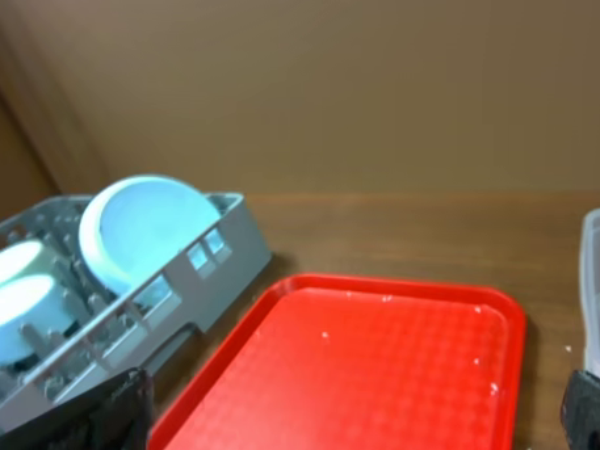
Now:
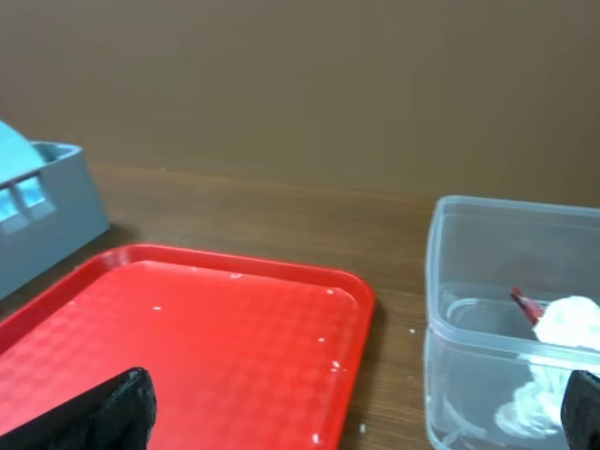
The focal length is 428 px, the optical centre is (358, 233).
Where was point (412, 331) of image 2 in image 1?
[569, 349]
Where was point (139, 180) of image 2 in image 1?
[287, 206]
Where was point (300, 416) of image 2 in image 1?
[466, 439]
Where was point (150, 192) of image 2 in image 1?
[297, 217]
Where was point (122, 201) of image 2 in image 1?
[277, 229]
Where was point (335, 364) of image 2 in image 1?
[493, 386]
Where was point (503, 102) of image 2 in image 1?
out of view
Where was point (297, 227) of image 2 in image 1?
[435, 240]
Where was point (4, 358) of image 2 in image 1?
[220, 383]
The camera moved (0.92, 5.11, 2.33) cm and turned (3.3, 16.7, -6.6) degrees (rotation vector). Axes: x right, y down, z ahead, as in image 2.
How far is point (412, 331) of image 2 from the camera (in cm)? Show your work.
Same point in image 1: (569, 349)
Lens distortion: small
Corrected for the turn = (569, 349) rotated by (-3.3, -16.7, 6.6) degrees = (418, 380)
Shift in y = 380 − 331 = 49 px
Pixels from centre = 380 − 233 = 147 px
Depth = (focal length × move down − pixels from centre × move ahead) ÷ shift = (428 × 5.11 − 147 × 2.33) ÷ 49 = (2187.08 − 342.51) ÷ 49 = 1844.57 ÷ 49 = 37.6 cm
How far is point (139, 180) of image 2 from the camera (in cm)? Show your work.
Same point in image 1: (287, 206)
Lens distortion: small
Corrected for the turn = (287, 206) rotated by (-3.3, -16.7, 6.6) degrees = (151, 213)
Shift in y = 213 − 180 = 33 px
Pixels from centre = 213 − 233 = -20 px
Depth = (focal length × move down − pixels from centre × move ahead) ÷ shift = (428 × 5.11 − (-20) × 2.33) ÷ 33 = (2187.08 − (-46.6)) ÷ 33 = 2233.68 ÷ 33 = 67.7 cm
